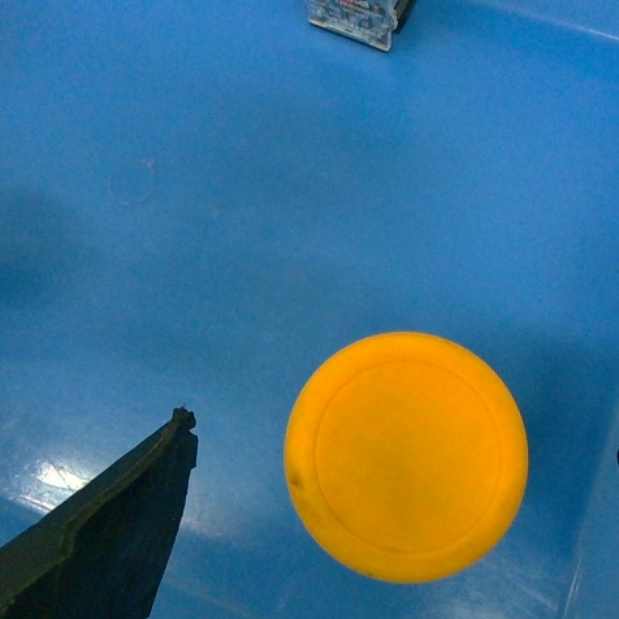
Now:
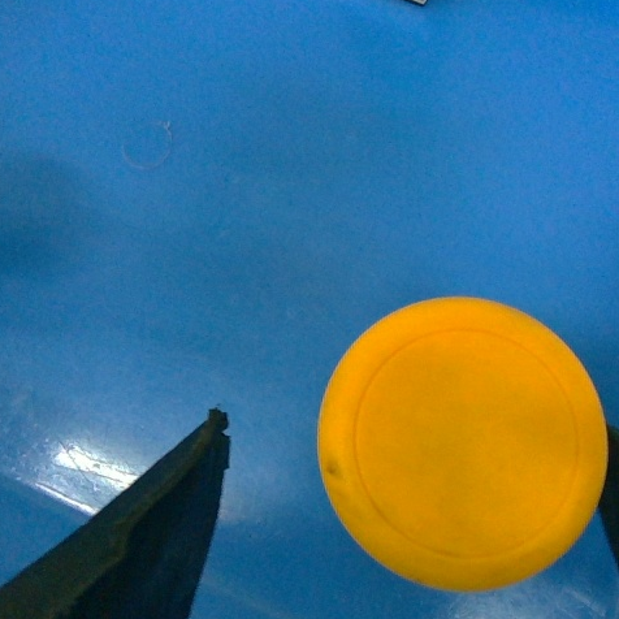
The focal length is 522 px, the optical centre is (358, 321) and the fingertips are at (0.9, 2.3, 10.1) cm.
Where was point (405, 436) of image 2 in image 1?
[357, 452]
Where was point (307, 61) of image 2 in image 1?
[283, 105]
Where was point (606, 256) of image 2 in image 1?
[559, 271]
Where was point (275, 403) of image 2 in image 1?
[253, 422]
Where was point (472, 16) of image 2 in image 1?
[432, 62]
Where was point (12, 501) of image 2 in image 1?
[4, 519]
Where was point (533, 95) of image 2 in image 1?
[492, 130]
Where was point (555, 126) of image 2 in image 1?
[512, 156]
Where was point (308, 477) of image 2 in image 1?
[283, 490]
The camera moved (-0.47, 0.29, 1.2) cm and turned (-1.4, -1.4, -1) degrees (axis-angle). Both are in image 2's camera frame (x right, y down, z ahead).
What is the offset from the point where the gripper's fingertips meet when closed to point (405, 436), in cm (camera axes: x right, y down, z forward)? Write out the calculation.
Same point in image 1: (357, 452)
Lens distortion: small
Without the rotation = (357, 452) rotated by (1.4, 1.4, 1) degrees = (368, 439)
Shift in x = 368 - 405 = -37 px
Pixels from centre = 368 - 358 = 10 px
Depth = (focal length * move right - pixels from centre * move ahead) / shift = (522 * (-0.47) - 10 * 1.2) / (-37) = (-245.34 - 12) / (-37) = -257.34 / (-37) = 7.0 cm
Right of the camera = (x - centre x) * depth / focal length = (405 - 358) * 7.0 / 522 = 0.6 cm
Down from the camera = (y - centre y) * depth / focal length = (436 - 321) * 7.0 / 522 = 1.5 cm
From the fingertips = (right, down, depth) - fingertips = (0.6, 1.5, 7.0) - (0.9, 2.3, 10.1) = (-0.3, -0.8, -3.1) cm
Between the fingers? no
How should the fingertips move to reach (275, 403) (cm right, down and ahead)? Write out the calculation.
Same point in image 1: (253, 422)
Lens distortion: small
Without the rotation = (253, 422) rotated by (1.4, 1.4, 1) degrees = (265, 407)
Shift in x = 265 - 275 = -10 px
Pixels from centre = 265 - 358 = -93 px
Depth = (focal length * move right - pixels from centre * move ahead) / shift = (522 * (-0.47) - (-93) * 1.2) / (-10) = (-245.34 - (-111.6)) / (-10) = -133.74 / (-10) = 13.4 cm
Right of the camera = (x - centre x) * depth / focal length = (275 - 358) * 13.4 / 522 = -2.1 cm
Down from the camera = (y - centre y) * depth / focal length = (403 - 321) * 13.4 / 522 = 2.1 cm
From the fingertips = (right, down, depth) - fingertips = (-2.1, 2.1, 13.4) - (0.9, 2.3, 10.1) = (-3.0, -0.2, 3.3) cm
Between the fingers? no
